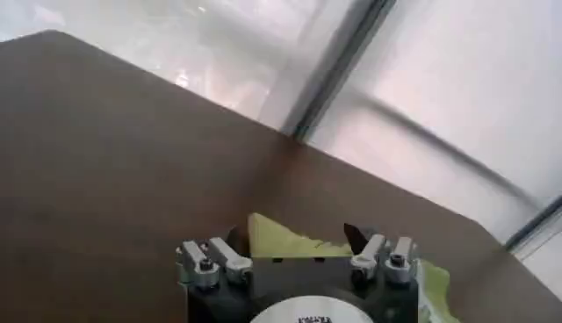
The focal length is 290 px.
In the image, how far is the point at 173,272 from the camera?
246 mm

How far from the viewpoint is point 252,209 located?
0.373 metres

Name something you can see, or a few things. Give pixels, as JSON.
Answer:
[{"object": "shirt", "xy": [281, 241]}]

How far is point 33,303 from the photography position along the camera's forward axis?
0.182 m
